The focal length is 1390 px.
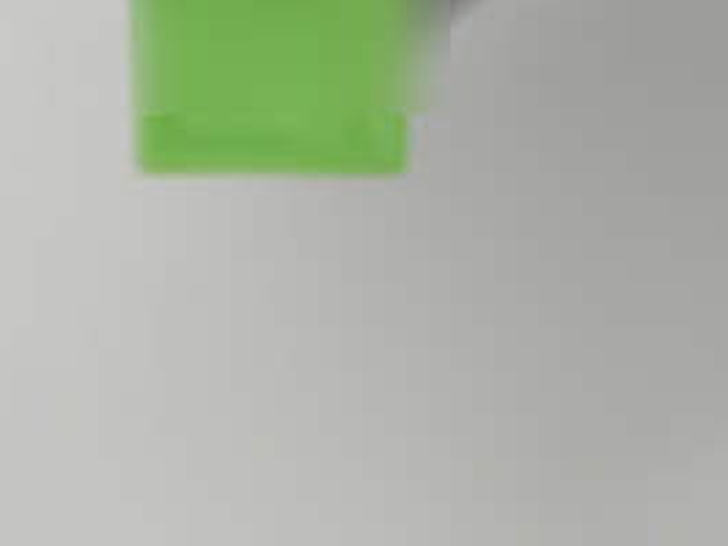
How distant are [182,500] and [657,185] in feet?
0.543

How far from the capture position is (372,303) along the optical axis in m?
0.397

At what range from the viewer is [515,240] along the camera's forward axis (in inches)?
15.45

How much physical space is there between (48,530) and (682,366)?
0.630 ft

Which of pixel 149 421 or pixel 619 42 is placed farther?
pixel 149 421

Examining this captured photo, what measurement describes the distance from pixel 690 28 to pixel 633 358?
0.315 ft

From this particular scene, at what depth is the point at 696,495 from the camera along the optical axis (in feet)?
1.394

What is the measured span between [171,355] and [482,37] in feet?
0.414

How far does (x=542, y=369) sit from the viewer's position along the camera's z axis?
0.407 meters

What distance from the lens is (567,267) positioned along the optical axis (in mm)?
396

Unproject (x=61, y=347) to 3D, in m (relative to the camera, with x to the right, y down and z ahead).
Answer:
(-0.087, 0.021, 0.397)

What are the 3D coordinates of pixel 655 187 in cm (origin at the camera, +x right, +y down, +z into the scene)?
(8.0, -2.4, 38.9)

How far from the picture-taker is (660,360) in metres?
0.408

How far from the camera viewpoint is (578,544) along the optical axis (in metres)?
0.429

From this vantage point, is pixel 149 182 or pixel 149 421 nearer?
pixel 149 182

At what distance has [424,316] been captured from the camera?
39.9 centimetres

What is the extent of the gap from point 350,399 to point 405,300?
0.113ft

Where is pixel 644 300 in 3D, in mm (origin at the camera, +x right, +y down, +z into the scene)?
(79, 7, 401)

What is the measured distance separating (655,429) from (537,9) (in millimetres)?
130

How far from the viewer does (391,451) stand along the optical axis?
1.360ft
